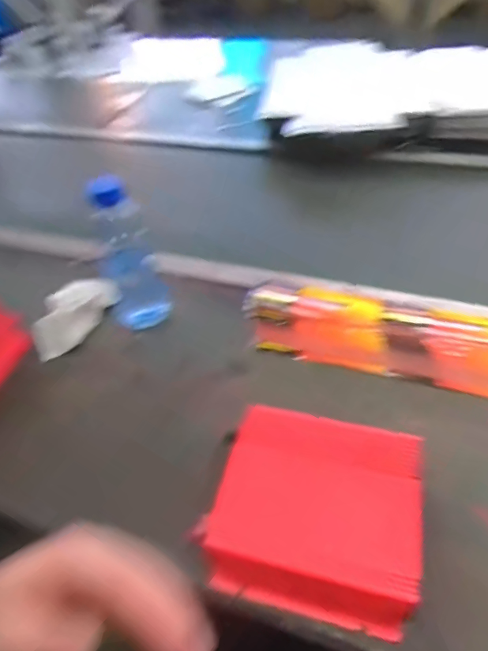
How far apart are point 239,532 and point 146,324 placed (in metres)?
0.336

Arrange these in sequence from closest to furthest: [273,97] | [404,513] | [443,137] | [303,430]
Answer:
[404,513] → [303,430] → [443,137] → [273,97]

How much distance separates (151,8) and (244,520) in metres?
2.489

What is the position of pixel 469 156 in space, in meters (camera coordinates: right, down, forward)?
(0.462, -0.347, 0.909)

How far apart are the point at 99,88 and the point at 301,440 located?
1.644 meters

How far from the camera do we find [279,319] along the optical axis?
1.887ft

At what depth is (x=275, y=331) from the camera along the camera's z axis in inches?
22.68

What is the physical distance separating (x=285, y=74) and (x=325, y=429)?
96.3 centimetres

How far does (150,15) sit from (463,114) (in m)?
1.950

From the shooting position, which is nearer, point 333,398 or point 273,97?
point 333,398

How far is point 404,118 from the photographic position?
83.3 centimetres

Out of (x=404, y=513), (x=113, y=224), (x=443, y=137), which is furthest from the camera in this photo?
(x=443, y=137)

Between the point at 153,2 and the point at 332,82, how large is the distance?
65.14 inches

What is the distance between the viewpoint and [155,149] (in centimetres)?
83.0

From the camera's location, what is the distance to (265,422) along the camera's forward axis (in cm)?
42.9

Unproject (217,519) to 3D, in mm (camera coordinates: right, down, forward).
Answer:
(-23, 168, 383)

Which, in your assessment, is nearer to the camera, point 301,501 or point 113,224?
point 301,501

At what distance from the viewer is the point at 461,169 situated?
0.940 metres

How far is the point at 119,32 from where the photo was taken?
1.788m

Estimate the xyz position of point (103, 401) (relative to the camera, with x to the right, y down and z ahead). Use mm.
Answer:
(-182, 98, 575)

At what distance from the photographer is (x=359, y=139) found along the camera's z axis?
0.916 m

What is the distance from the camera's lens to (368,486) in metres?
0.391

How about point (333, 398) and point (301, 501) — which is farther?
point (333, 398)
